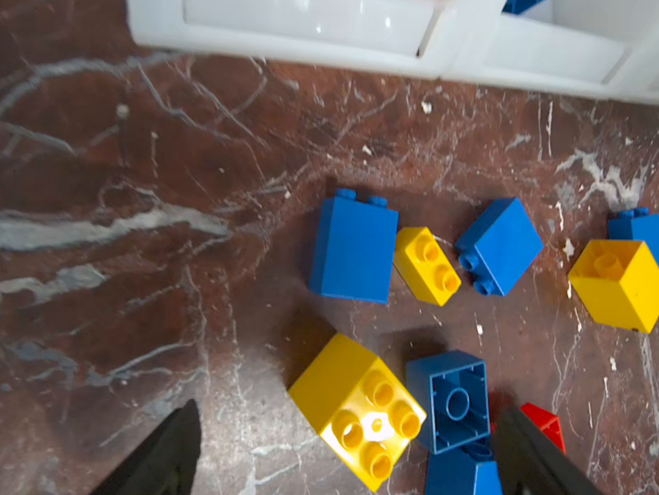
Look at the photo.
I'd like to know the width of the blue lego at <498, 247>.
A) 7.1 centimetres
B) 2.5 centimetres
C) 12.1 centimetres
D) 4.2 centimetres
D) 4.2 centimetres
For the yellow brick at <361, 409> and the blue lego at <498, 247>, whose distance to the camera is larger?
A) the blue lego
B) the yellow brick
A) the blue lego
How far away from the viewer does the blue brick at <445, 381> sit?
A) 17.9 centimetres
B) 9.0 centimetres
A) 17.9 centimetres
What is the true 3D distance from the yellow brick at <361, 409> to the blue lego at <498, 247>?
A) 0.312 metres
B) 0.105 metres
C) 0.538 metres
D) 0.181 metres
B) 0.105 metres
